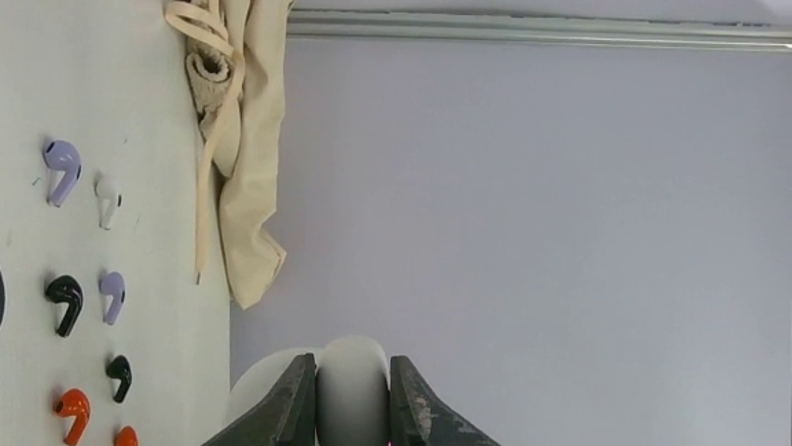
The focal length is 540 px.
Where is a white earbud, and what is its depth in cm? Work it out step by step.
Pixel: (109, 196)
Endpoints: (105, 176), (112, 218)
Size in the image = √((112 − 105)² + (218 − 176)²) = 43 px
Actual size ≈ 2.6 cm
Distance from the camera = focal length × actual size / size in the image = 540 × 2.6 / 43 = 32.7 cm
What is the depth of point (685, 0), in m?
0.799
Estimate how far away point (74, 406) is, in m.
0.277
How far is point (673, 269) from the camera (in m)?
0.844
